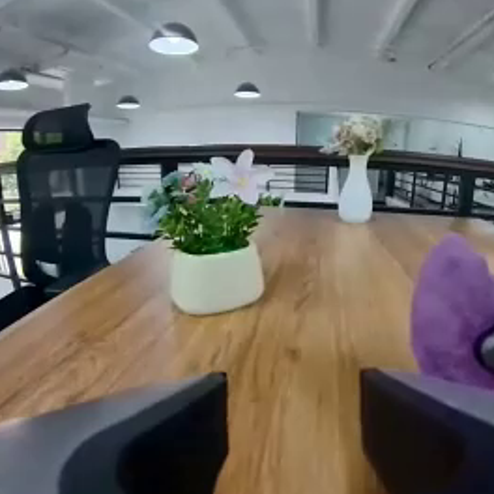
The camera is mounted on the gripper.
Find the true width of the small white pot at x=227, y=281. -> Around 3 in across.
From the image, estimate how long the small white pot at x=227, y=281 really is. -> Best guess, 5 in.
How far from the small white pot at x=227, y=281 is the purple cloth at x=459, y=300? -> It comes to 11 in.
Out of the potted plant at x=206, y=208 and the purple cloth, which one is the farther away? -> That would be the potted plant.
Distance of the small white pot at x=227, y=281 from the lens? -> Looks like 14 in.
